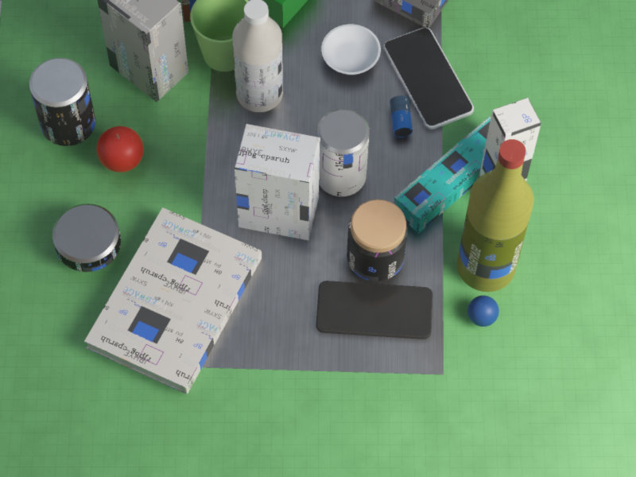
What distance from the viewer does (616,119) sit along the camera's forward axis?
226.5 centimetres

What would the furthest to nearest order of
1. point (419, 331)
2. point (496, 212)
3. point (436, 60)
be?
1. point (436, 60)
2. point (419, 331)
3. point (496, 212)

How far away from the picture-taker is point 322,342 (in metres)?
2.115

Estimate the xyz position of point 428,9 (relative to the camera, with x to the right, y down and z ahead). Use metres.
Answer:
(0.152, -0.314, 2.295)

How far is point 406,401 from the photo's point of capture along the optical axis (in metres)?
2.081

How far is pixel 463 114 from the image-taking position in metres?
2.256

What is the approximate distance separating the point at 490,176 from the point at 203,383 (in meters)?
0.447

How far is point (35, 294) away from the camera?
2.141 meters

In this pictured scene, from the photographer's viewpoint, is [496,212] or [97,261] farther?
[97,261]

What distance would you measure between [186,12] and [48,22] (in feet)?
0.638

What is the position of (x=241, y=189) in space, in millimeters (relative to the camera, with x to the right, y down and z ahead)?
(-95, -61, 2090)

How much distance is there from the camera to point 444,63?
2291 millimetres

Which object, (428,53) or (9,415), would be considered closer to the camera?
(9,415)

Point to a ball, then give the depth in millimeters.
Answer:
[482,311], 2095 millimeters

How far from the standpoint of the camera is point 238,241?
7.059 ft

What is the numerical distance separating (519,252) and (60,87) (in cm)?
62.2

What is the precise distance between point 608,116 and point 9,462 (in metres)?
0.912

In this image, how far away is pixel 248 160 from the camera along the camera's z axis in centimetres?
204.6
